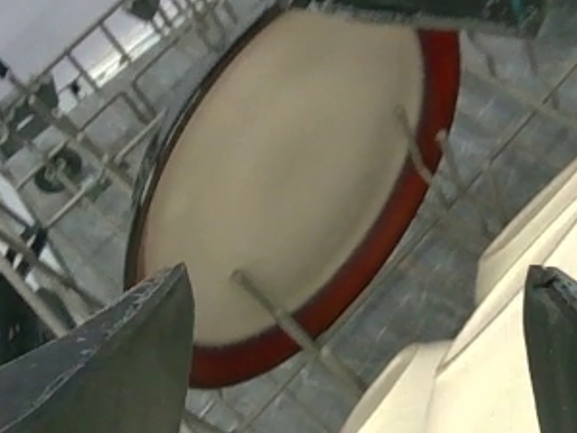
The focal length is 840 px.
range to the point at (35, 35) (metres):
0.681
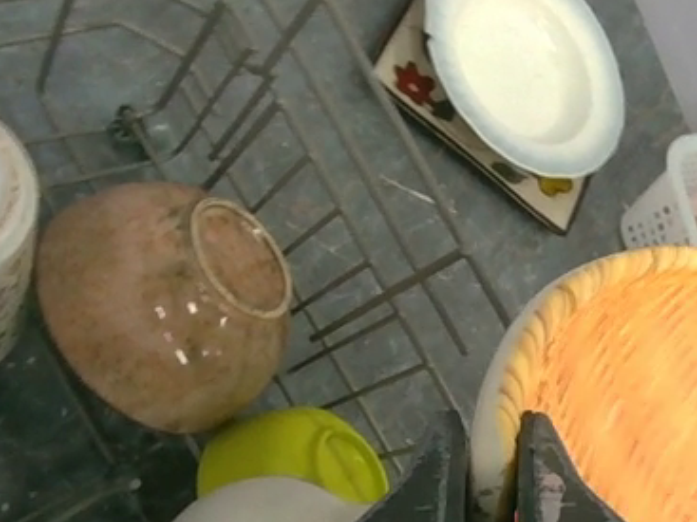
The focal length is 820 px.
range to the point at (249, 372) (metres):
0.406
